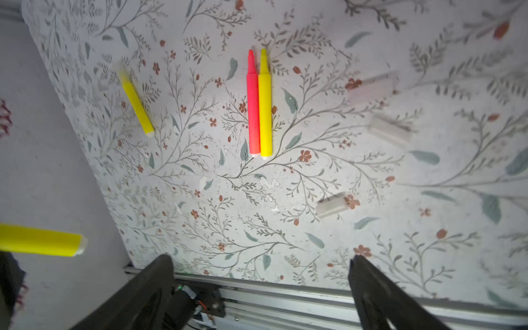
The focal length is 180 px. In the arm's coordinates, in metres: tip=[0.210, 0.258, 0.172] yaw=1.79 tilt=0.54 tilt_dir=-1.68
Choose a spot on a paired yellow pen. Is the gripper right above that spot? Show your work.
Paired yellow pen: pixel (265, 114)
Going straight down, the gripper lands at: (324, 169)
Offset right in the picture ≈ -0.073 m
Offset up in the picture ≈ 0.060 m
Picture right, in the arm's axes = (cos(yaw), sin(yaw)) = (cos(1.79), sin(1.79)) = (-0.217, 0.976)
Picture up, in the arm's axes = (-sin(yaw), cos(yaw)) = (-0.976, -0.217)
Move = offset right × picture right + offset up × picture up = -0.073 × (-0.217, 0.976) + 0.060 × (-0.976, -0.217) = (-0.043, -0.084) m
Target = tip + move = (0.210, 0.258) + (-0.043, -0.084) = (0.167, 0.174) m
Length of the move = √((-0.043)² + (-0.084)²) = 0.094 m
Lined up (within 0.02 m)? 0.094 ≥ 0.02, so no
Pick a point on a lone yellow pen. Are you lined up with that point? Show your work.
Lone yellow pen: pixel (135, 103)
Going straight down, the gripper lands at: (324, 169)
Offset right in the picture ≈ -0.335 m
Offset up in the picture ≈ 0.070 m
Picture right, in the arm's axes = (cos(yaw), sin(yaw)) = (cos(1.79), sin(1.79)) = (-0.217, 0.976)
Picture up, in the arm's axes = (-sin(yaw), cos(yaw)) = (-0.976, -0.217)
Move = offset right × picture right + offset up × picture up = -0.335 × (-0.217, 0.976) + 0.070 × (-0.976, -0.217) = (0.004, -0.342) m
Target = tip + move = (0.210, 0.258) + (0.004, -0.342) = (0.214, -0.084) m
Length of the move = √(0.004² + (-0.342)²) = 0.342 m
Lined up (within 0.02 m)? 0.342 ≥ 0.02, so no
